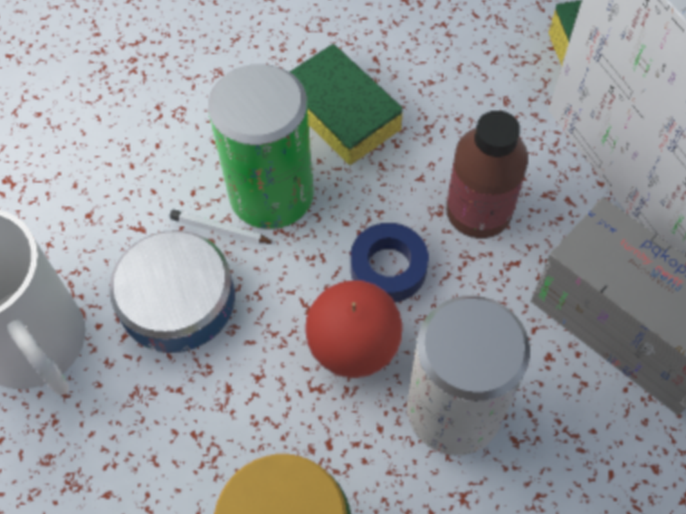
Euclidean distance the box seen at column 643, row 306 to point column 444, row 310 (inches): 5.7
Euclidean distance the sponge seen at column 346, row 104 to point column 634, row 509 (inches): 14.4
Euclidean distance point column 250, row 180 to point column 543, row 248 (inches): 9.0
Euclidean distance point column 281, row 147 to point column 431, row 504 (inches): 10.1
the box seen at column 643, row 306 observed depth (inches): 23.0
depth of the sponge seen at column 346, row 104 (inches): 28.4
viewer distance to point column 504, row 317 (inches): 21.0
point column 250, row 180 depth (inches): 25.1
